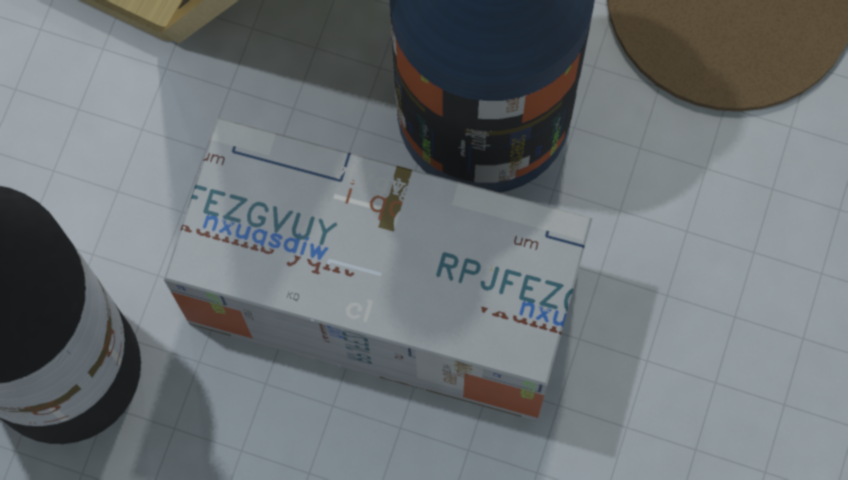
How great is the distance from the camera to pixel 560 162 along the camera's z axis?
2.398ft

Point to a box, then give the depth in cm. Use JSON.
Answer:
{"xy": [377, 268], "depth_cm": 64.7}

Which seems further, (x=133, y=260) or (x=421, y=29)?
(x=133, y=260)

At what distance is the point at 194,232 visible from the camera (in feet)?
2.138

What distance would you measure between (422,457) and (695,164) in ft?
0.519

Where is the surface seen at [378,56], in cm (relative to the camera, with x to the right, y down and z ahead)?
(-1.8, -7.4, 74.4)

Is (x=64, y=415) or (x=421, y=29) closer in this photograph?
(x=421, y=29)

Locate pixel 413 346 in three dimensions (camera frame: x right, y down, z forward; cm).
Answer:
(-0.4, 3.7, 64.0)

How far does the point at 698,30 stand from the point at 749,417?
0.514 ft

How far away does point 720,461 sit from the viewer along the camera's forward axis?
69.8 cm

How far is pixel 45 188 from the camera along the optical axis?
73.0 centimetres

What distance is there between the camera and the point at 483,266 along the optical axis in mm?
647

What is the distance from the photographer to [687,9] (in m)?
0.744

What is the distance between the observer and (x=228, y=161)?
0.659 meters

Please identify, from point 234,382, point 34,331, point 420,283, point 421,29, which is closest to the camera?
point 34,331

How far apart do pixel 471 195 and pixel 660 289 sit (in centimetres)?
10.3

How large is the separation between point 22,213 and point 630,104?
27.3cm

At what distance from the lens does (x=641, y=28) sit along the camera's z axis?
0.742 meters
